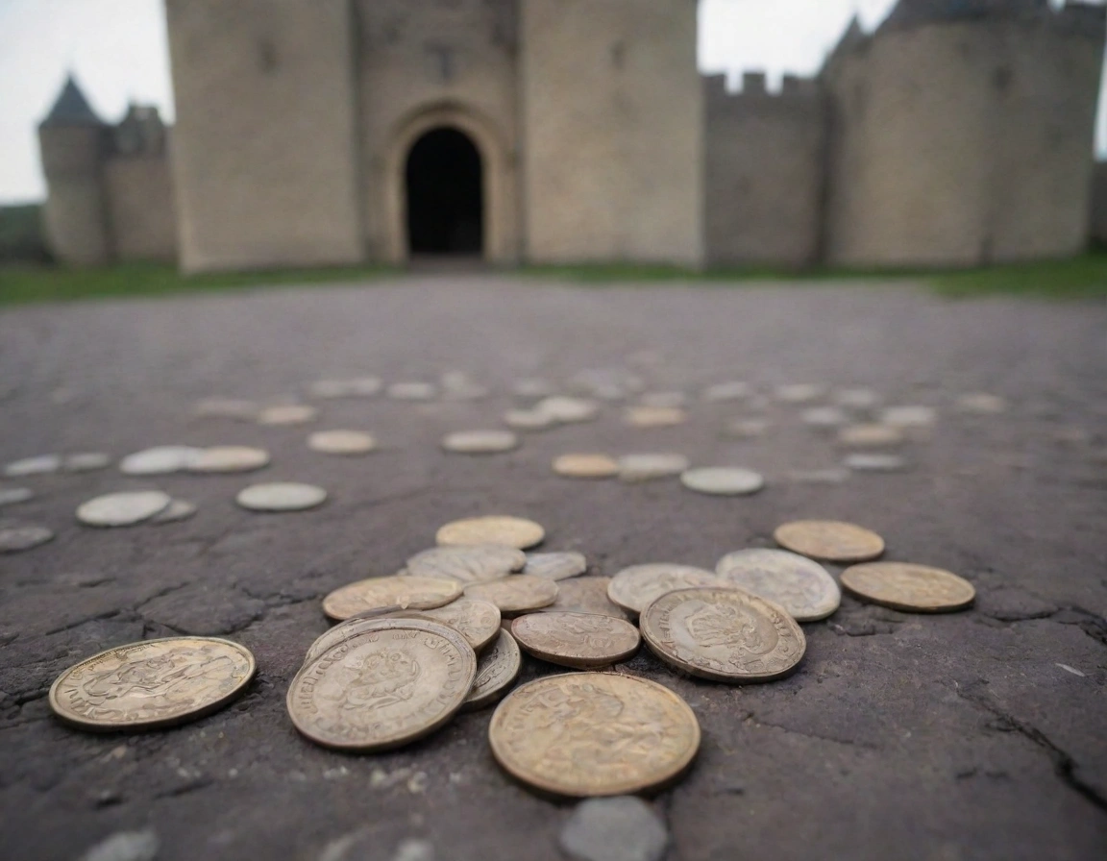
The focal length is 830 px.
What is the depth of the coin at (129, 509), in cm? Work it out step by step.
Edges: (75, 512), (167, 506)
Actual span ≈ 2.2 cm
Span in the image = sqrt((167 - 75)^2 + (512 - 506)^2) = 92 px
Distance = focal length * actual span / span in the image = 830 * 2.2 / 92 = 19.8 cm
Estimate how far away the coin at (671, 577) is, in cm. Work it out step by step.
Edges: (613, 602), (707, 570)
Actual span ≈ 1.8 cm
Span in the image = sqrt((707 - 613)^2 + (602 - 570)^2) = 99 px
Distance = focal length * actual span / span in the image = 830 * 1.8 / 99 = 15.1 cm
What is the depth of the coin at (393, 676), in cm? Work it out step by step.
Edges: (289, 686), (472, 686)
Actual span ≈ 2.6 cm
Span in the image = 472 - 289 = 183 px
Distance = focal length * actual span / span in the image = 830 * 2.6 / 183 = 11.8 cm
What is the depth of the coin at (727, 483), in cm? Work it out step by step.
Edges: (680, 481), (764, 481)
Actual span ≈ 2.2 cm
Span in the image = 764 - 680 = 84 px
Distance = focal length * actual span / span in the image = 830 * 2.2 / 84 = 21.7 cm
